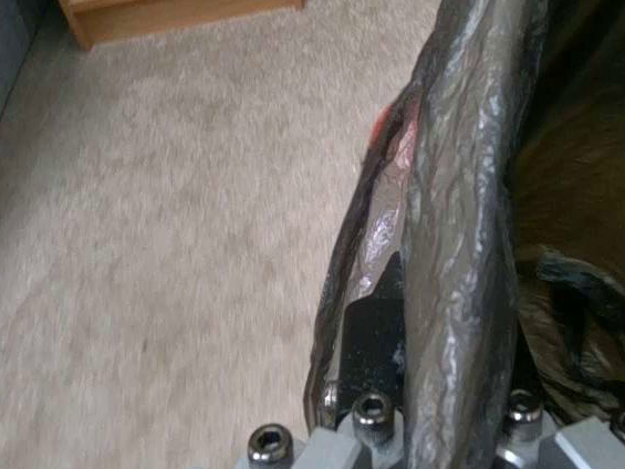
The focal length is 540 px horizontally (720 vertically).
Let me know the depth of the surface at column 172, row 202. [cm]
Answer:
70.6 cm
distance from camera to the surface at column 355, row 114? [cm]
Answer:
71.3 cm
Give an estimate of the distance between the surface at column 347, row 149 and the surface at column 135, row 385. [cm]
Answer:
31.7 cm
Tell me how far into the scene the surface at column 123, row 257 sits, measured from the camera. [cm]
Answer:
67.7 cm
